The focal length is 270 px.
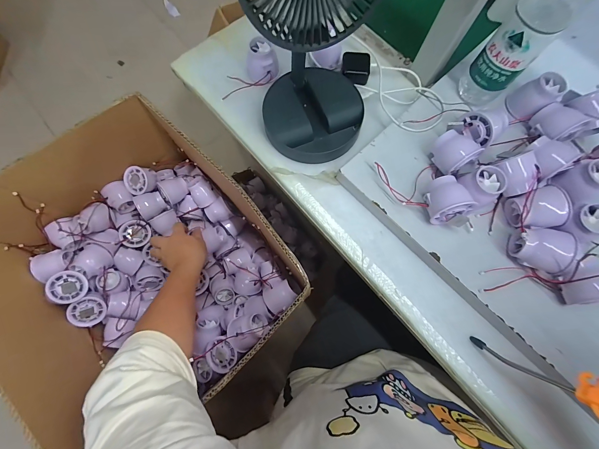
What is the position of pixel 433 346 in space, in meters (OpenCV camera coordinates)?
(0.186, 0.169, 0.368)

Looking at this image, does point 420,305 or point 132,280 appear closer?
point 420,305

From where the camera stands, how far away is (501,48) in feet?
1.12

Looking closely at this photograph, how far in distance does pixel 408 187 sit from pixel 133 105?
472 millimetres

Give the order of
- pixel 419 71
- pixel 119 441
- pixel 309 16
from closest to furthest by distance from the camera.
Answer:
pixel 119 441, pixel 309 16, pixel 419 71

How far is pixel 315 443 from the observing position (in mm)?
255

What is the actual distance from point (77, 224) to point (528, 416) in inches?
30.68

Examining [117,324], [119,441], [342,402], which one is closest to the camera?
[119,441]

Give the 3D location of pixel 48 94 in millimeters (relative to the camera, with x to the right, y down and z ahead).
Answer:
(-1188, -615, 1259)

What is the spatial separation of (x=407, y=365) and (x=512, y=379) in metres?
0.14

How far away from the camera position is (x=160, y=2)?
1425 millimetres

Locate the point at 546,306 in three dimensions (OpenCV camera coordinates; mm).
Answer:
(324, 107, 348)

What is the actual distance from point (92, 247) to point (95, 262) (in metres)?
0.03

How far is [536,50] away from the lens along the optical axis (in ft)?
1.07

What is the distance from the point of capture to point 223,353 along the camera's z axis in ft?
1.47

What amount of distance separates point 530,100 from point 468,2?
0.548 feet

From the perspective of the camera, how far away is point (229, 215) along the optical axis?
58.0 cm

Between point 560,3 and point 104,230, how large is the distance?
0.79m

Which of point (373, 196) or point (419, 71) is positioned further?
point (419, 71)

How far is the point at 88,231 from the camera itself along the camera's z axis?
0.53m

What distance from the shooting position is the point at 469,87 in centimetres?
42.5

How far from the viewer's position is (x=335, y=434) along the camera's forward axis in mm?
259

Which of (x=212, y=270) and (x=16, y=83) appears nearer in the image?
(x=212, y=270)
